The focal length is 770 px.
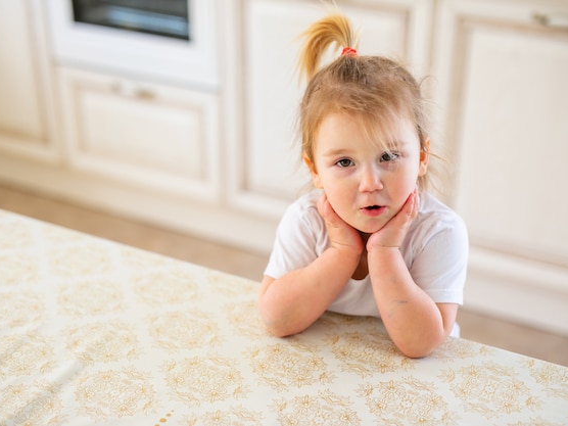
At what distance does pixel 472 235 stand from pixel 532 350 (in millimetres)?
331

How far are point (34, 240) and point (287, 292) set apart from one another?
0.46m

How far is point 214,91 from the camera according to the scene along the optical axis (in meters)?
2.22

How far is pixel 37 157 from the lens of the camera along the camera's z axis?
2628mm

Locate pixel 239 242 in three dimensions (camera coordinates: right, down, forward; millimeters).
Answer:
(-143, 95, 2454)

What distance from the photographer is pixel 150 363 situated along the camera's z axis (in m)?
0.94

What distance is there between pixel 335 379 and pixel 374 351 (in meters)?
0.08

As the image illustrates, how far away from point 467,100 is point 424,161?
0.95 m

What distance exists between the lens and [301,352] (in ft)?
3.16

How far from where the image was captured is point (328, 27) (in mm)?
1029

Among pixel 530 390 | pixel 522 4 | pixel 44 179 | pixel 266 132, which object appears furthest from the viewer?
pixel 44 179

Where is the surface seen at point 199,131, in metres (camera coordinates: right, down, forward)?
(-0.25, -0.25, 2.31)

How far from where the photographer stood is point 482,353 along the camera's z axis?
965 mm

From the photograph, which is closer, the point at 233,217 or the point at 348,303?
the point at 348,303

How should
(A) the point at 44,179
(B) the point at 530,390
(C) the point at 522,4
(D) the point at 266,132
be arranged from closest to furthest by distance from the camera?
(B) the point at 530,390 < (C) the point at 522,4 < (D) the point at 266,132 < (A) the point at 44,179

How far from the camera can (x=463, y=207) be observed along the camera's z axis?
2.01 meters

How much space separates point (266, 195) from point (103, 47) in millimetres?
675

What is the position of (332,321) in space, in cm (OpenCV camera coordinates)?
(7, 15, 104)

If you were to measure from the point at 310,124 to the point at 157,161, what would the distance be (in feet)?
4.98

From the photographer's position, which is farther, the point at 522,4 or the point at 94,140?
the point at 94,140

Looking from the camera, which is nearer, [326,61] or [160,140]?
[326,61]

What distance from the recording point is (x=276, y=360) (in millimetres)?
947

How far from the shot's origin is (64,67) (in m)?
2.44
